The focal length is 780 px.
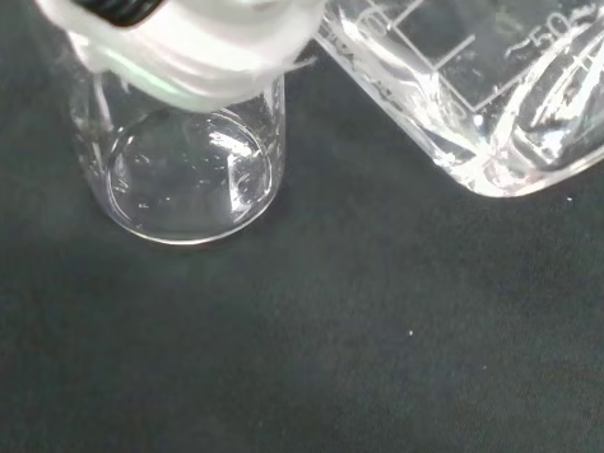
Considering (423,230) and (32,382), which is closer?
(32,382)

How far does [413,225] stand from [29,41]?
15.8 cm

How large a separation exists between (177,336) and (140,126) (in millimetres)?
63

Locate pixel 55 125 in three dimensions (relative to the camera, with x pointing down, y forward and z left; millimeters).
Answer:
(-35, 274, 84)

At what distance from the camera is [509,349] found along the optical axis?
0.754 ft

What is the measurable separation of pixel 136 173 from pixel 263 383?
0.070m

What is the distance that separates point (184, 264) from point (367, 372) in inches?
2.62

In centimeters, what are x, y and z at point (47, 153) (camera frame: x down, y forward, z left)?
(-2.4, 26.7, 8.5)

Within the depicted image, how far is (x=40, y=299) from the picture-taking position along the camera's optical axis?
236 mm

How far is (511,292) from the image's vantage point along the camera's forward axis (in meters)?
0.241

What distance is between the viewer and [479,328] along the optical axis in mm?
233

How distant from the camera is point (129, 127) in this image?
0.687 ft

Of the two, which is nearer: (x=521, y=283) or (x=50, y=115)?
(x=521, y=283)

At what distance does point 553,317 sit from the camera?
0.236 metres

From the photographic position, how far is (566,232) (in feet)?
0.834

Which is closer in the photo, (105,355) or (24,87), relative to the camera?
(105,355)

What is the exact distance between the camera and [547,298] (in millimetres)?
240
